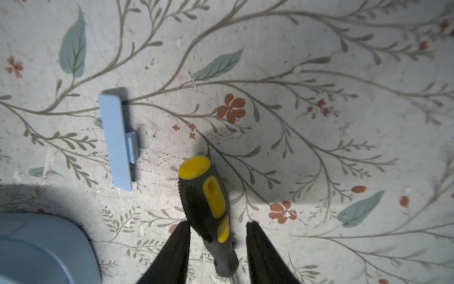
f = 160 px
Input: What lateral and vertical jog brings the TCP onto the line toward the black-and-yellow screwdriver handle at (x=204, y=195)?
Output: The alignment correction needed for the black-and-yellow screwdriver handle at (x=204, y=195) in the gripper's frame is 0.9 centimetres left and 2.2 centimetres up.
